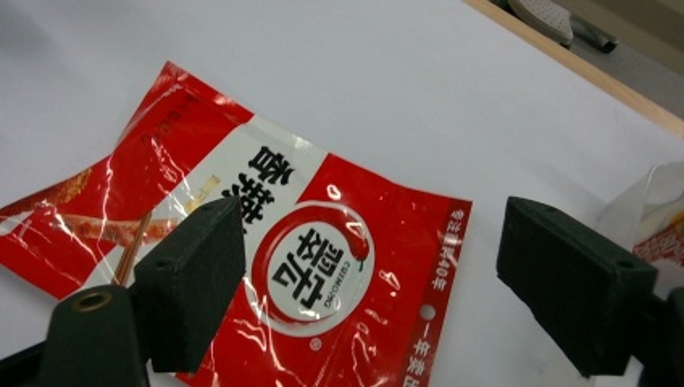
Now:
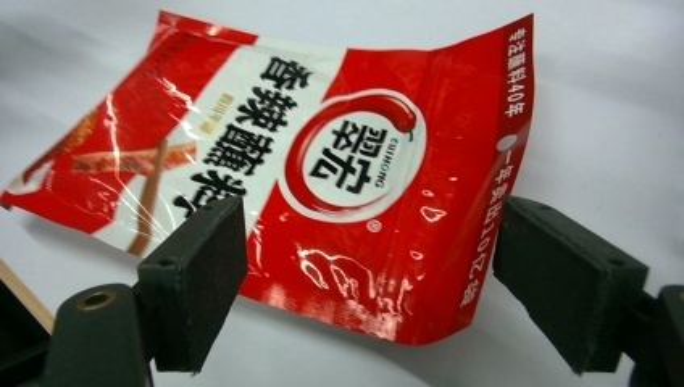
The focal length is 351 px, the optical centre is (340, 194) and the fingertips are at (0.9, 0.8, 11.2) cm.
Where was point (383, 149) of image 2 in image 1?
[336, 270]
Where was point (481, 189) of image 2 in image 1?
[403, 350]
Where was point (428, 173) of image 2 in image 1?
[367, 307]
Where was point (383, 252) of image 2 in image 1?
[318, 371]
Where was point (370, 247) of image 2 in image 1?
[308, 364]
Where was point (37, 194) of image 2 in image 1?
[8, 242]
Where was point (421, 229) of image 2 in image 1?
[352, 358]
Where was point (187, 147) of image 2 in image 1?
[168, 223]
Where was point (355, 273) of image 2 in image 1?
[292, 386]
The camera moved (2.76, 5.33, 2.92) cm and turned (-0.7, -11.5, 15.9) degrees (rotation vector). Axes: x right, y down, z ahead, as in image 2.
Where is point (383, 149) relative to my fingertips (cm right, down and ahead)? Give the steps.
In image 1: (336, 270)
Lens distortion: small
Corrected for the turn = (336, 270) rotated by (0.7, 11.5, -15.9) degrees = (427, 256)
Shift in y = 256 - 149 = 107 px
Pixels from centre = 256 - 194 = 62 px
Depth = (focal length * move down - pixels from centre * move ahead) / shift = (351 * 5.33 - 62 * 2.92) / 107 = (1870.83 - 181.04) / 107 = 1689.79 / 107 = 15.8 cm
Right of the camera = (x - centre x) * depth / focal length = (383 - 340) * 15.8 / 351 = 1.9 cm
Down from the camera = (y - centre y) * depth / focal length = (149 - 194) * 15.8 / 351 = -2.0 cm
Offset = (right, down, depth) - fingertips = (1.9, -2.0, 15.8) - (0.9, 0.8, 11.2) = (1.0, -2.8, 4.6) cm
Between the fingers? no
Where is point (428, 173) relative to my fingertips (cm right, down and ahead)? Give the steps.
In image 1: (367, 307)
Lens distortion: small
Corrected for the turn = (367, 307) rotated by (0.7, 11.5, -15.9) degrees = (470, 285)
Shift in y = 285 - 173 = 112 px
Pixels from centre = 285 - 194 = 91 px
Depth = (focal length * move down - pixels from centre * move ahead) / shift = (351 * 5.33 - 91 * 2.92) / 112 = (1870.83 - 265.72) / 112 = 1605.11 / 112 = 14.3 cm
Right of the camera = (x - centre x) * depth / focal length = (428 - 340) * 14.3 / 351 = 3.6 cm
Down from the camera = (y - centre y) * depth / focal length = (173 - 194) * 14.3 / 351 = -0.9 cm
Offset = (right, down, depth) - fingertips = (3.6, -0.9, 14.3) - (0.9, 0.8, 11.2) = (2.7, -1.7, 3.1) cm
Between the fingers? no
